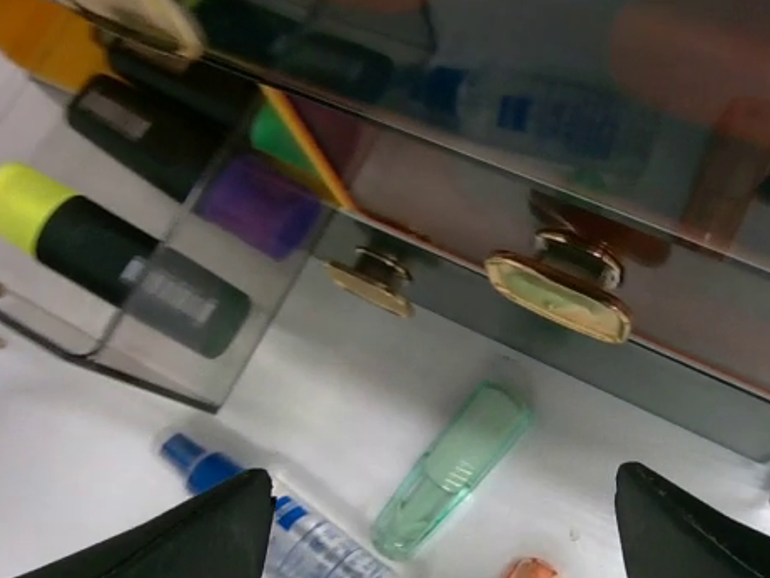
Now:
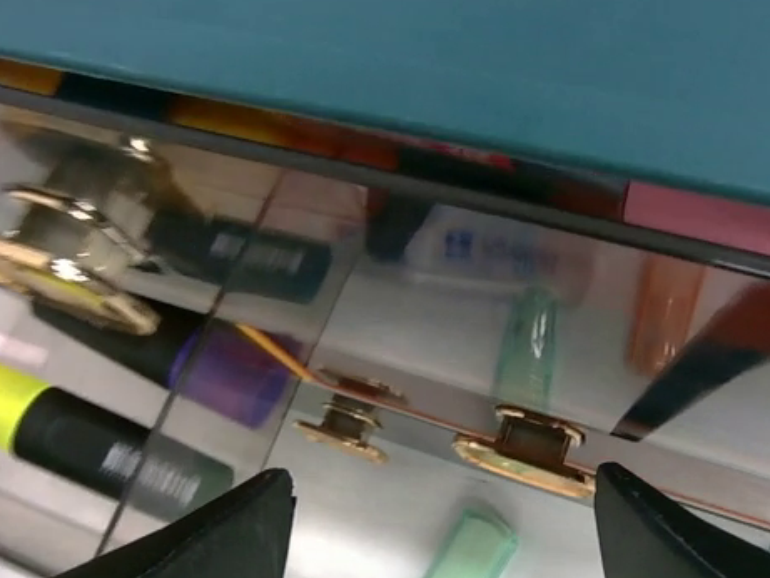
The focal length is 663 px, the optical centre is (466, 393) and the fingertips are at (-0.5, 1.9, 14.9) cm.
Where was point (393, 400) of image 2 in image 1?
[430, 245]
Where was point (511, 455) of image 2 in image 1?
[547, 274]
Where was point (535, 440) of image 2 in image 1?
[573, 268]
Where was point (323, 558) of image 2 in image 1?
[334, 411]
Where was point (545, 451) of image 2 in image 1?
[582, 278]
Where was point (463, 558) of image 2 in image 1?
[475, 426]
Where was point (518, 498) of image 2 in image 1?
[539, 377]
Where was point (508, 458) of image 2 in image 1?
[542, 283]
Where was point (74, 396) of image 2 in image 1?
[97, 206]
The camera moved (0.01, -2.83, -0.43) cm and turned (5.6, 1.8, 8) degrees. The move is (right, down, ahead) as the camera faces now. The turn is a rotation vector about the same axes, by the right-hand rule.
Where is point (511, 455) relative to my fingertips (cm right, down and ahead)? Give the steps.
In image 1: (547, 274)
Lens distortion: small
With the camera's turn undone = (547, 274) rotated by (-5.6, -1.8, -8) degrees = (512, 332)
Parallax in y = 332 − 455 = -123 px
Pixels from centre = 332 − 393 = -61 px
Depth = (focal length × move down − pixels from centre × move ahead) ÷ parallax = (663 × (-2.83) − (-61) × (-0.43)) ÷ (-123) = (-1876.29 − 26.23) ÷ (-123) = -1902.52 ÷ (-123) = 15.5 cm
Right of the camera = (x − centre x) × depth ÷ focal length = (511 − 466) × 15.5 ÷ 663 = 1.1 cm
Down from the camera = (y − centre y) × depth ÷ focal length = (455 − 393) × 15.5 ÷ 663 = 1.4 cm
From the fingertips = (right, down, depth) − fingertips = (1.1, 1.4, 15.5) − (-0.5, 1.9, 14.9) = (1.6, -0.5, 0.6) cm
Between the fingers? maybe
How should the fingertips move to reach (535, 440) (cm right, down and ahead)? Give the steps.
In image 1: (573, 268)
Lens distortion: small
With the camera's turn undone = (573, 268) rotated by (-5.6, -1.8, -8) degrees = (537, 322)
Parallax in y = 322 − 440 = -118 px
Pixels from centre = 322 − 393 = -71 px
Depth = (focal length × move down − pixels from centre × move ahead) ÷ parallax = (663 × (-2.83) − (-71) × (-0.43)) ÷ (-118) = (-1876.29 − 30.53) ÷ (-118) = -1906.82 ÷ (-118) = 16.2 cm
Right of the camera = (x − centre x) × depth ÷ focal length = (535 − 466) × 16.2 ÷ 663 = 1.7 cm
Down from the camera = (y − centre y) × depth ÷ focal length = (440 − 393) × 16.2 ÷ 663 = 1.1 cm
From the fingertips = (right, down, depth) − fingertips = (1.7, 1.1, 16.2) − (-0.5, 1.9, 14.9) = (2.2, -0.8, 1.3) cm
Between the fingers? maybe
